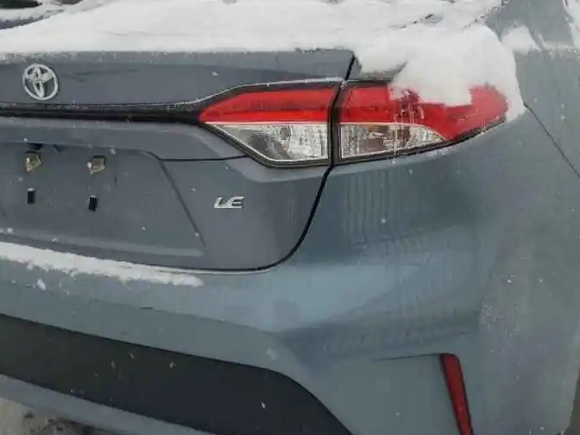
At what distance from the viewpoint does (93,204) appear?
1.79 metres

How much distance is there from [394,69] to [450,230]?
0.32 metres

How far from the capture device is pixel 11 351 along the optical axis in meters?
1.91

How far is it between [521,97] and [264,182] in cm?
57

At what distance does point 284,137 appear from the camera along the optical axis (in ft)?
5.10

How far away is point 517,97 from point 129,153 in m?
0.80

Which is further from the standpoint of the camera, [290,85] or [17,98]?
[17,98]

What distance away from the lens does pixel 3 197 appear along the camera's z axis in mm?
1958

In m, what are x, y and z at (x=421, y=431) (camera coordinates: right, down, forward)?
(0.26, 0.42, 1.62)

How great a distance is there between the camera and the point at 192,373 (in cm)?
164

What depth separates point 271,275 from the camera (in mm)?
1574

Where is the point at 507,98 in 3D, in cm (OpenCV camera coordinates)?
(44, -24, 164)

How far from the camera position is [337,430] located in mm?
1587

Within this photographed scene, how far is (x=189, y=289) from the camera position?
1.63m

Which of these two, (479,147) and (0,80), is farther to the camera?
(0,80)

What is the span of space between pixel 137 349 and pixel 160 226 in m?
0.25

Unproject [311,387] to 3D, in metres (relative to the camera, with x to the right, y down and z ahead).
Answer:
(0.04, 0.32, 1.55)

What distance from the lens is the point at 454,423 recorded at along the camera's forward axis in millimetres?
1635

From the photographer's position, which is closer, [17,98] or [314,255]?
[314,255]

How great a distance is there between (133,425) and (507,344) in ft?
2.63

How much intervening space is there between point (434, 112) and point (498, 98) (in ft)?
0.56
